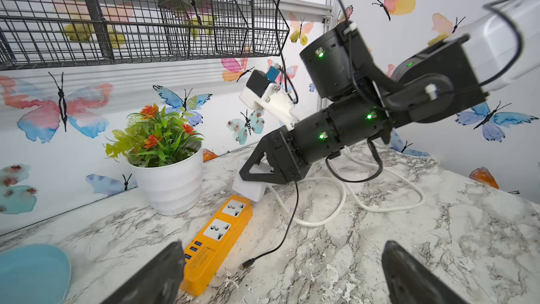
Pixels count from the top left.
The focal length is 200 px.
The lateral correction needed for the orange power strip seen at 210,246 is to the left.
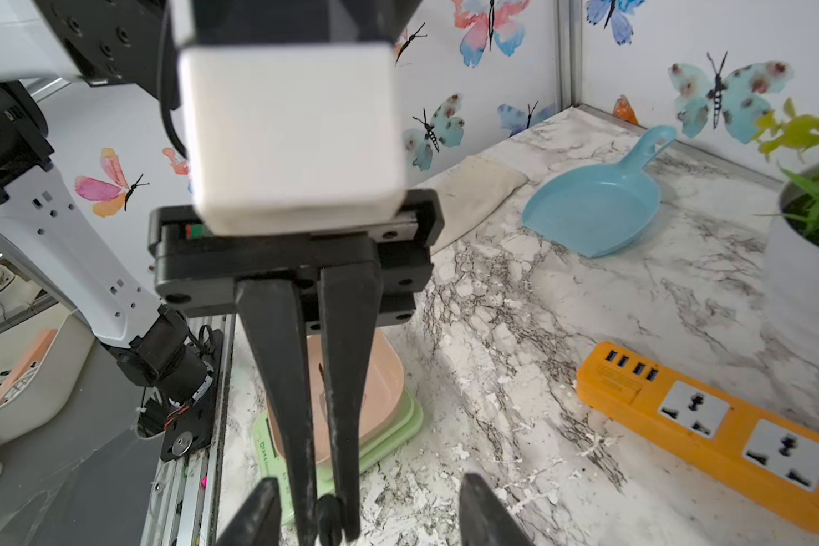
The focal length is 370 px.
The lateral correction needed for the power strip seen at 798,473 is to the right.
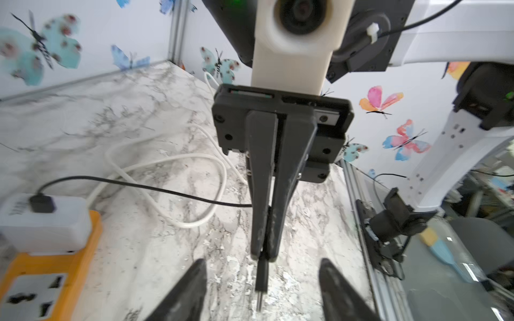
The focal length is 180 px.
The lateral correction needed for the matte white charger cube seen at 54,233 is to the left.
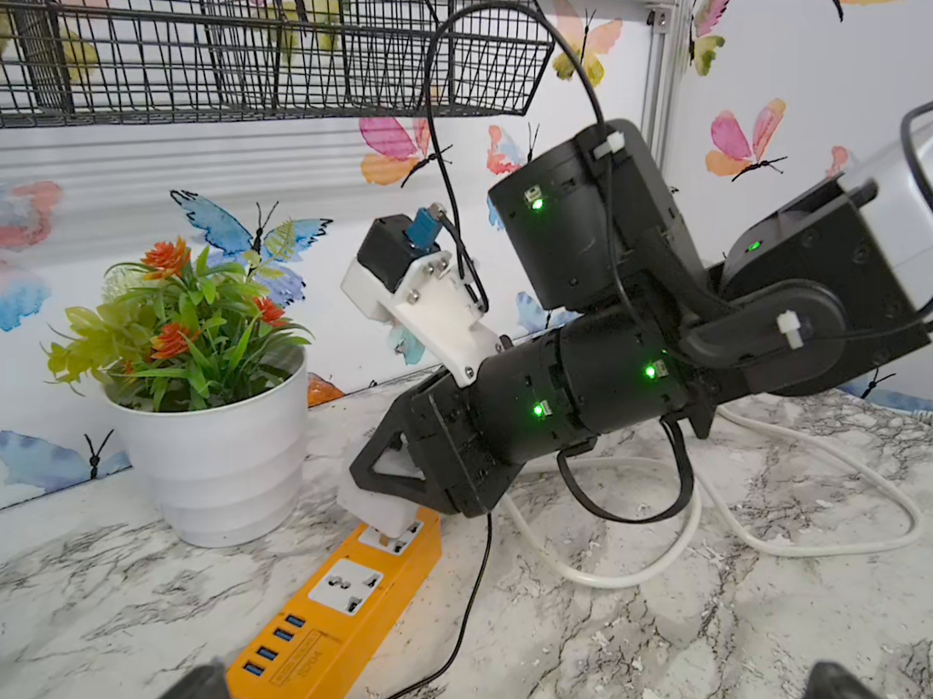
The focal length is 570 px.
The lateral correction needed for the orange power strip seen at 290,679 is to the left.
